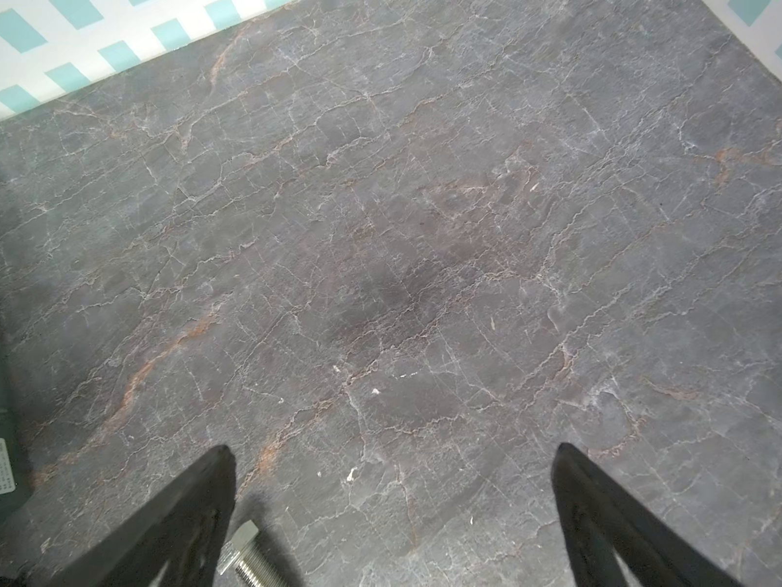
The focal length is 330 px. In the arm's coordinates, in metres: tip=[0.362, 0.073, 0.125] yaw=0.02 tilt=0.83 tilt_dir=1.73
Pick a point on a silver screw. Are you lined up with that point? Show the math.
Silver screw: at (241, 556)
Spot straight below the gripper: (418, 437)
Error right in the image ≈ -0.096 m
Error up in the image ≈ -0.055 m
Image right, in the arm's axes = (cos(yaw), sin(yaw)) = (cos(0.02), sin(0.02)) = (1.000, 0.020)
Image up, in the arm's axes = (-sin(yaw), cos(yaw)) = (-0.020, 1.000)
Move = error right × image right + error up × image up = -0.096 × (1.000, 0.020) + (-0.055) × (-0.020, 1.000) = (-0.095, -0.057) m
New position = tip + move = (0.362, 0.073) + (-0.095, -0.057) = (0.267, 0.016) m
Distance to move = √((-0.095)² + (-0.057)²) = 0.111 m
Lined up (within 0.02 m)? 0.111 ≥ 0.02, so no
